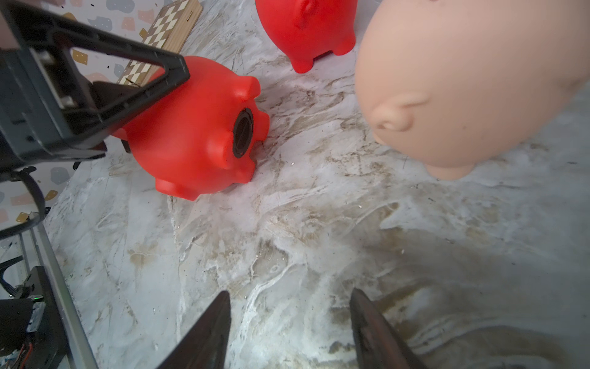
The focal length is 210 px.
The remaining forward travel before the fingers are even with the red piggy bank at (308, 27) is 164 mm.
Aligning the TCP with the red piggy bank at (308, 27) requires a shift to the right.
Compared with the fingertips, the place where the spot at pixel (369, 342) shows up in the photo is lower.
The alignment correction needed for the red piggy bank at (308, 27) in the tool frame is 14 mm right and 122 mm up.
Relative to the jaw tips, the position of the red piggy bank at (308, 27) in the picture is higher.
